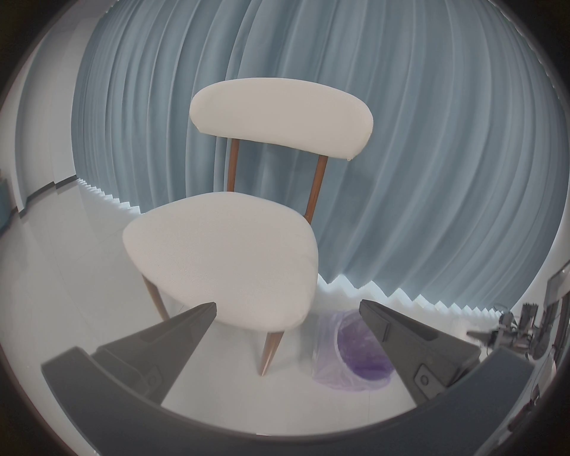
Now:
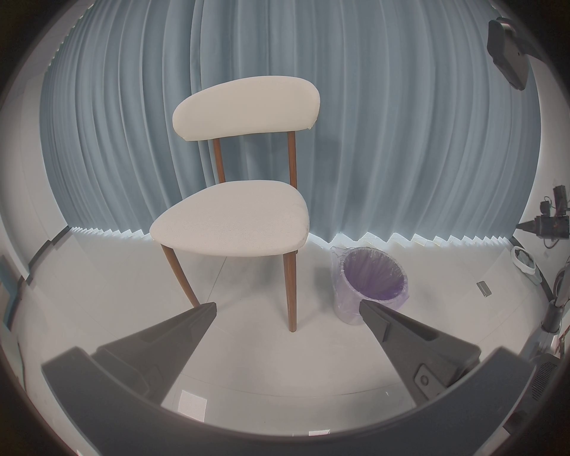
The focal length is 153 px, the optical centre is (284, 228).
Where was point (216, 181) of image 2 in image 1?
[225, 186]
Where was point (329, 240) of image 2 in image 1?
[328, 281]
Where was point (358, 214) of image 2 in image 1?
[368, 262]
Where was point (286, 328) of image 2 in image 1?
[256, 371]
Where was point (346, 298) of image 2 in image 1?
[327, 367]
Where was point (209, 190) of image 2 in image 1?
[212, 198]
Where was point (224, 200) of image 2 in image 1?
[220, 220]
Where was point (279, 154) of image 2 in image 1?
[302, 175]
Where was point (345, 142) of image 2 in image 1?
[379, 184]
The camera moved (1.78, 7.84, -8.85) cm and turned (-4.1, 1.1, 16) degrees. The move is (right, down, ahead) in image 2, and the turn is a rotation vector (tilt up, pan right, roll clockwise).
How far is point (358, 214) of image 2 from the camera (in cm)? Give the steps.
Match in image 1: (368, 262)
Lens distortion: too large to triangulate
Estimated depth ≈ 78.5 cm
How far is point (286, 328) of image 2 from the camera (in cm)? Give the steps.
Match in image 1: (256, 371)
Lens distortion: too large to triangulate
Estimated depth ≈ 52.0 cm
